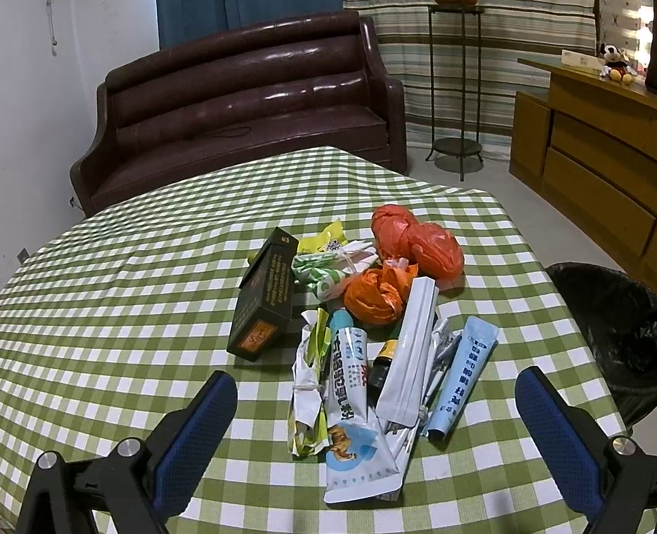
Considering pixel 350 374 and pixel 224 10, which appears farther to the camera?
pixel 224 10

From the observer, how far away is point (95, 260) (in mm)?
391

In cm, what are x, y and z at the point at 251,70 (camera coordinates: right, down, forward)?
(-50.3, -119.2, 181.6)

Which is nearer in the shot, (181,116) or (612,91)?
(612,91)

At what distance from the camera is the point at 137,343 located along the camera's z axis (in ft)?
0.851

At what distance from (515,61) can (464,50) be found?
0.346 meters

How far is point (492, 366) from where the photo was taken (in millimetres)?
190

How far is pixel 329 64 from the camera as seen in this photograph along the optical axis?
1.861 meters

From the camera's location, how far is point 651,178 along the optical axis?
2.373 feet

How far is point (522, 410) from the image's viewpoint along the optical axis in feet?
0.299

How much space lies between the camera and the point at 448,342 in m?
0.187

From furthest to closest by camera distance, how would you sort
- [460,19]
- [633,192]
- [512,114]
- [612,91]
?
[512,114] → [460,19] → [633,192] → [612,91]

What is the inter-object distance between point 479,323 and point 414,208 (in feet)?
0.605

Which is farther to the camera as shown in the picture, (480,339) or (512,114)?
(512,114)

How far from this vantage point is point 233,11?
1.689 meters

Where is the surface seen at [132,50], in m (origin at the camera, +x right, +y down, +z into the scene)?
(-1.453, -1.520, 1.773)

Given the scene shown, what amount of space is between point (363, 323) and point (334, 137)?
154.2 cm

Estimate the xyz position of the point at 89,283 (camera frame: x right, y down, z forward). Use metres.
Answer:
(-0.299, 0.017, 0.349)

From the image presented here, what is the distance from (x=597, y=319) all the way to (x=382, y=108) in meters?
1.559

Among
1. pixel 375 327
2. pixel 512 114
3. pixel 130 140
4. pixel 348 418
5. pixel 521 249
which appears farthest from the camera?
pixel 130 140

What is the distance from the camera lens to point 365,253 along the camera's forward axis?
25.2 centimetres

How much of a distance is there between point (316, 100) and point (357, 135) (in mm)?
463

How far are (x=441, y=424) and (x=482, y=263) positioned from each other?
16.3cm
